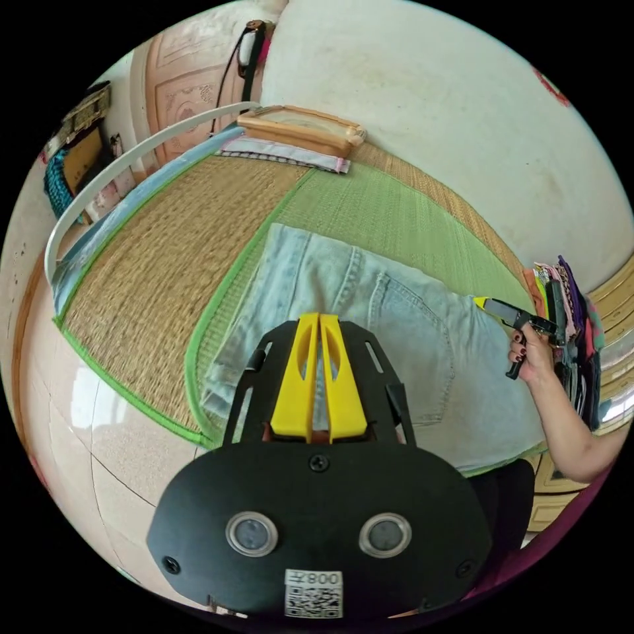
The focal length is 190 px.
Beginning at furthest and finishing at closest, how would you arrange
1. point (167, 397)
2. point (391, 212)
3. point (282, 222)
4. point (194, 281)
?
1. point (391, 212)
2. point (282, 222)
3. point (194, 281)
4. point (167, 397)

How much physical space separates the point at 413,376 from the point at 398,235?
1.311 feet

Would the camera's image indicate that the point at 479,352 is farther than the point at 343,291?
Yes

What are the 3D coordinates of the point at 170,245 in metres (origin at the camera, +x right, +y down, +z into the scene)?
(-0.316, -0.165, 0.301)

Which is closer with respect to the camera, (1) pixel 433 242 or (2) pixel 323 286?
(2) pixel 323 286

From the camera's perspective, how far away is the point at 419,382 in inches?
12.69

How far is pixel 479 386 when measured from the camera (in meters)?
0.38

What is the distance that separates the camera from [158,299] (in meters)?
0.26

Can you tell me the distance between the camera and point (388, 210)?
0.52 metres

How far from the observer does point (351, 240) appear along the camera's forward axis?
0.42 m

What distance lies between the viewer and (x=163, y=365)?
0.23m

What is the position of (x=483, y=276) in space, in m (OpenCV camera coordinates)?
(0.695, -0.195, 0.583)

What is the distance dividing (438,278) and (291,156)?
60.9 centimetres

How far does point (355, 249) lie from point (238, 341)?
249 mm

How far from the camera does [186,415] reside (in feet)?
0.72

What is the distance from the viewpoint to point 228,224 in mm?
352

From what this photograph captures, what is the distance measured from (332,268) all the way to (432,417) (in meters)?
0.35

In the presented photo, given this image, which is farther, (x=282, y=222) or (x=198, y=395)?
(x=282, y=222)

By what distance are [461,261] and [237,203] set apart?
30.13 inches

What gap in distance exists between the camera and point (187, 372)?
241mm

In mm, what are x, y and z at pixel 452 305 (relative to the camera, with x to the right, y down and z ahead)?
(320, -41, 379)

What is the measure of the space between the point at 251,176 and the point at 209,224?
0.23 metres

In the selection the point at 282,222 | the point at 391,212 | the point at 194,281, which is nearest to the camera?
the point at 194,281
